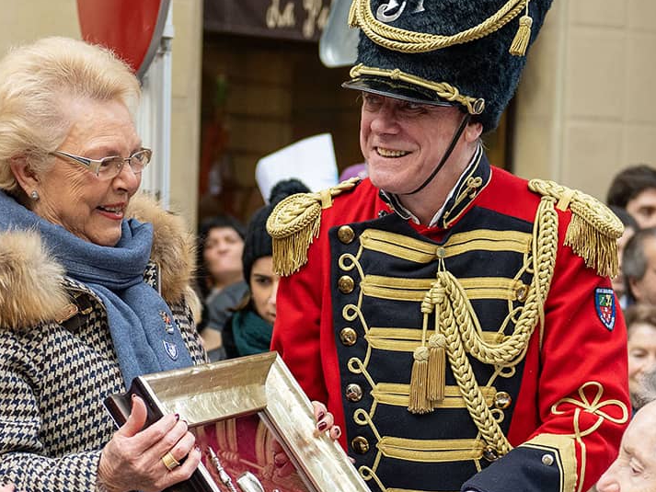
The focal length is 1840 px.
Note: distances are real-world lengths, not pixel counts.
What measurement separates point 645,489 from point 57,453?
1.09 metres

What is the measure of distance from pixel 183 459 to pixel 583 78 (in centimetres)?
860

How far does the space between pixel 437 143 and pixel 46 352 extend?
84cm

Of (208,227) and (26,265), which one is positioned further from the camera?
(208,227)

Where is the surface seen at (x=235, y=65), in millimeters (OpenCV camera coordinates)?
(-529, -1020, 10529)

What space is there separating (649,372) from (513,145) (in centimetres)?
877

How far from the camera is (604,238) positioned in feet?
11.7

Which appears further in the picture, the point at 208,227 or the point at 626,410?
the point at 208,227

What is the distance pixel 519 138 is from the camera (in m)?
11.4

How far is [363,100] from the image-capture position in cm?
361

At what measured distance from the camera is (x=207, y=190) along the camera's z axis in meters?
10.4

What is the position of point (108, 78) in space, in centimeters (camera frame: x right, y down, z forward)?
(-41, -31, 343)

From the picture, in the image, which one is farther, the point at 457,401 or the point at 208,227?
the point at 208,227

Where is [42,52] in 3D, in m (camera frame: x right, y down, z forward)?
(-0.53, -0.36, 3.42)

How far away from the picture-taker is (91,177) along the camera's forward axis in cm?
334

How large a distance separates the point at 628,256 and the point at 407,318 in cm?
321

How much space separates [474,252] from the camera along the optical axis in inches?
139

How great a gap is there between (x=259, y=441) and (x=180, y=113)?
261 inches

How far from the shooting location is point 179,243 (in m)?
3.67

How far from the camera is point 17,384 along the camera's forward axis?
10.5 ft

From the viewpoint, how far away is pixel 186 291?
12.2 feet
